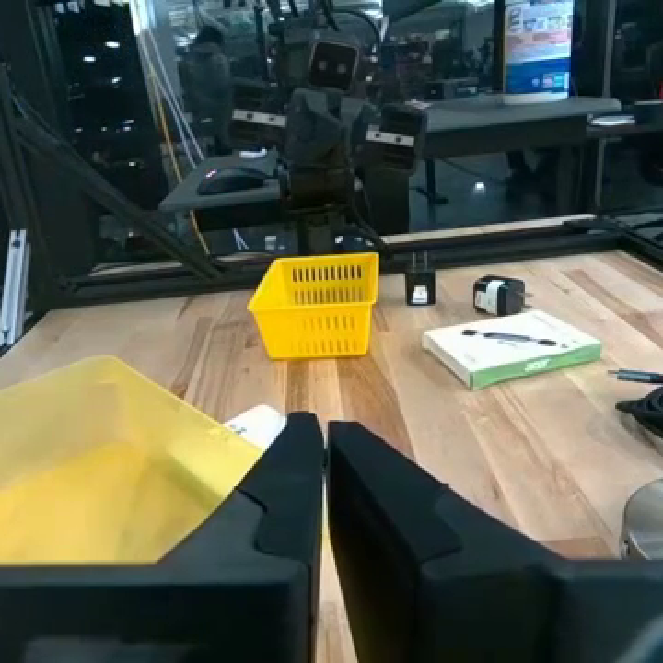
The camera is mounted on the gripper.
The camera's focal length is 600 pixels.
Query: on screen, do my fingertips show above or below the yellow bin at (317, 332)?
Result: below
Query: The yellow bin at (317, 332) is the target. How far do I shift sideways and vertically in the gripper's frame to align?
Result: right by 2.8 centimeters, down by 13.4 centimeters
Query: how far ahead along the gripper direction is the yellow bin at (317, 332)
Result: 41.6 centimeters
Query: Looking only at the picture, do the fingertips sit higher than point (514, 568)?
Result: yes
